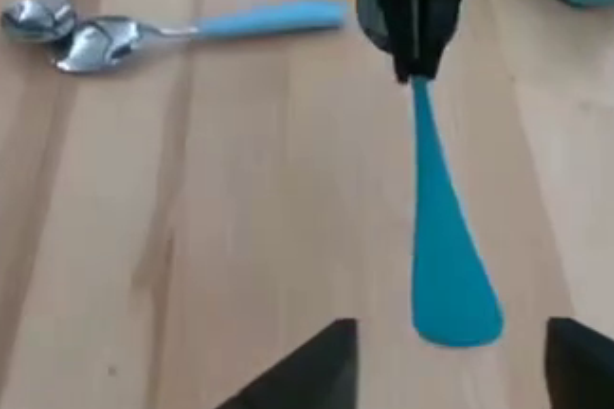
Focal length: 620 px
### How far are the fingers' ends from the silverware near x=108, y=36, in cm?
24.8 cm

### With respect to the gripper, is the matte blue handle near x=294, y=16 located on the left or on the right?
left

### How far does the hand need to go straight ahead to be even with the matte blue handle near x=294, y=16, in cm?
25.6 cm

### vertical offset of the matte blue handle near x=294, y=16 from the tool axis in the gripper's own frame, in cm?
5.0 cm up

